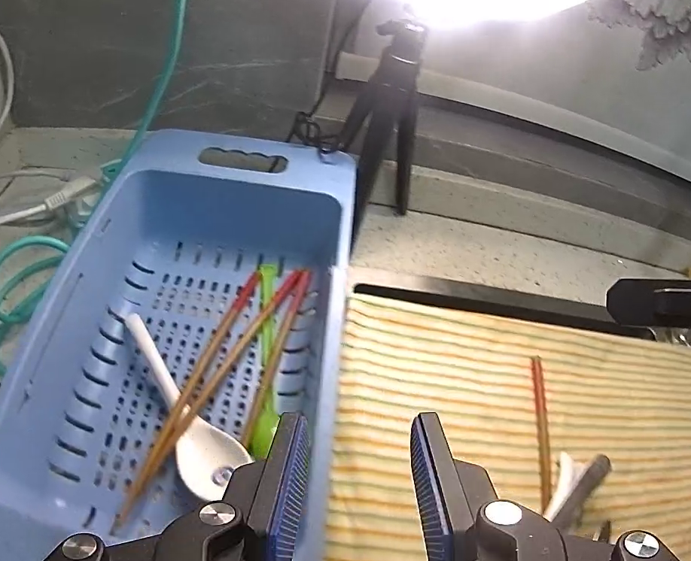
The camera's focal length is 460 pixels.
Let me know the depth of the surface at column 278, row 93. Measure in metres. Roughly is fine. 0.41 metres
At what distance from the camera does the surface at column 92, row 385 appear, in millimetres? 277 millimetres
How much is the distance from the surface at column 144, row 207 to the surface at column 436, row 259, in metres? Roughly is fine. 0.27 metres
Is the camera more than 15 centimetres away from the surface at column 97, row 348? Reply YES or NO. YES
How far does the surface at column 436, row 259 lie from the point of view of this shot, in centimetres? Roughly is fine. 44 centimetres
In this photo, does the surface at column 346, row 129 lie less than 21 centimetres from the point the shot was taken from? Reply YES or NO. NO
